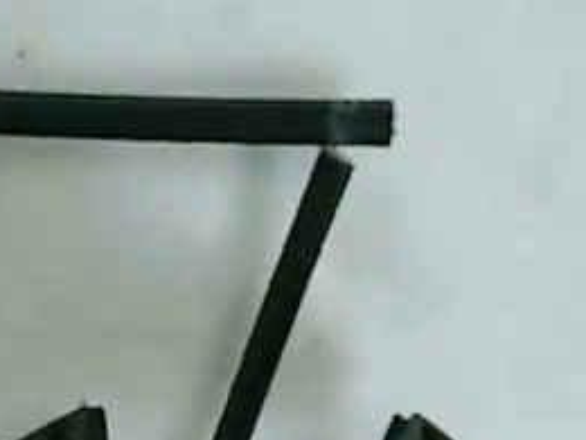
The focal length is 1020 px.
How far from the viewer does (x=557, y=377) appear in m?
0.139

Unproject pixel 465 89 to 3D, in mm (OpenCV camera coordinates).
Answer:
(20, -16, 130)

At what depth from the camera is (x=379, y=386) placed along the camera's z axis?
0.138 meters

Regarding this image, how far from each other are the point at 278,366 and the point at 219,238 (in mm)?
19

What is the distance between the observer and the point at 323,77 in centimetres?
12.9

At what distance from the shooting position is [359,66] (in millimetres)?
128

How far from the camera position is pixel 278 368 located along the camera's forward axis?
13.6 centimetres

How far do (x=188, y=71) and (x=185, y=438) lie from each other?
0.049 meters

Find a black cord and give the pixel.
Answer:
(258,366)

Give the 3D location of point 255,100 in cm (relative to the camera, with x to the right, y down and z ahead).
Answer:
(-0.5, -1.4, 12.7)

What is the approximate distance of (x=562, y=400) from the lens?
5.51 inches

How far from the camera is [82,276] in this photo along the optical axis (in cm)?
13.2

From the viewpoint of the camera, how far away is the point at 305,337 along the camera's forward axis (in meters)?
0.136

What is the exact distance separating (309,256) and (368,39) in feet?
0.089
